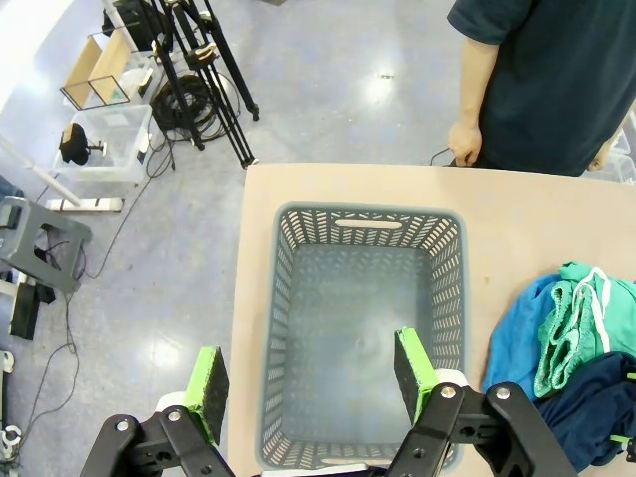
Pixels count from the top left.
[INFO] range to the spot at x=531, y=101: 54.3 centimetres
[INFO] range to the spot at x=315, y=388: 46.3 centimetres
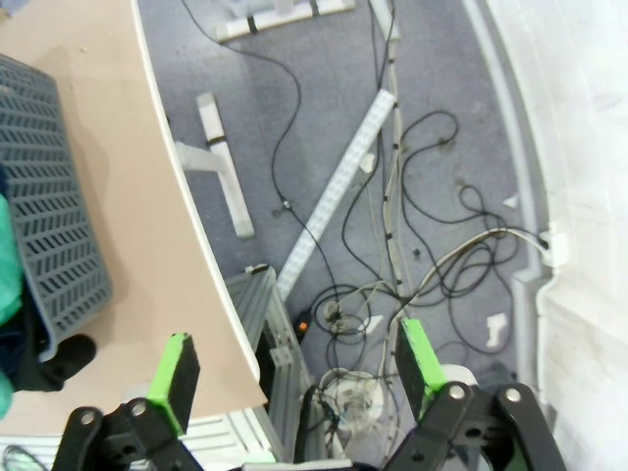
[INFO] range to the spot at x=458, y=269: 126.3 centimetres
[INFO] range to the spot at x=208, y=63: 112.0 centimetres
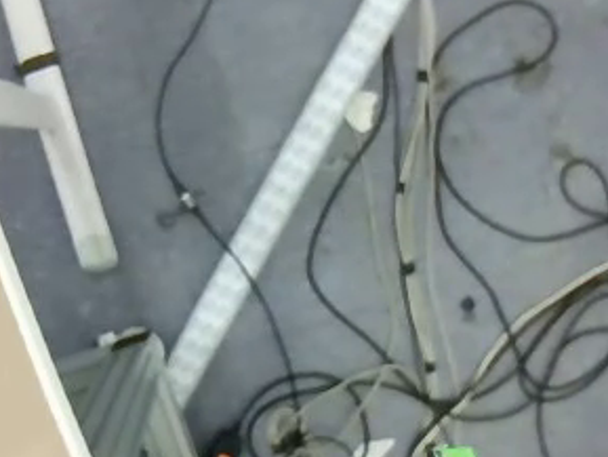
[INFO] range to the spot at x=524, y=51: 123.2 centimetres
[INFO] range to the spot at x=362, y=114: 122.1 centimetres
